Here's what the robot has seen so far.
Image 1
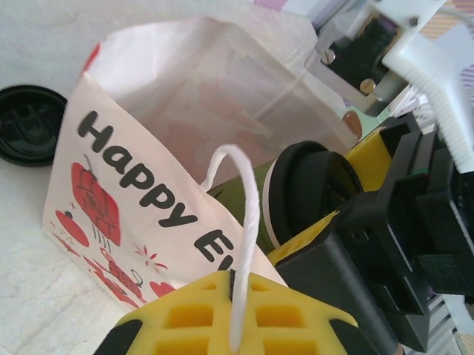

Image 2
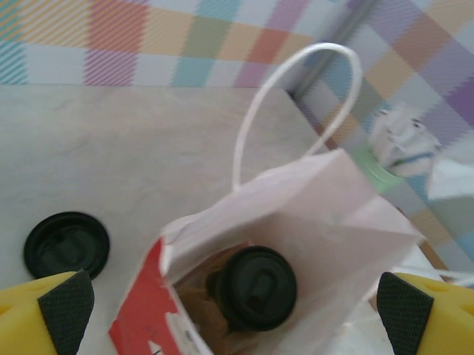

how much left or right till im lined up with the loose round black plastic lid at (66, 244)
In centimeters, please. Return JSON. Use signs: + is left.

{"left_cm": 20.4}

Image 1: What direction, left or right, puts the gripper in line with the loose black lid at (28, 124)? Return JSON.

{"result": "left"}

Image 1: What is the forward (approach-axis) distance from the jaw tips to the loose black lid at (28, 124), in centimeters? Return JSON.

{"result_cm": 24.8}

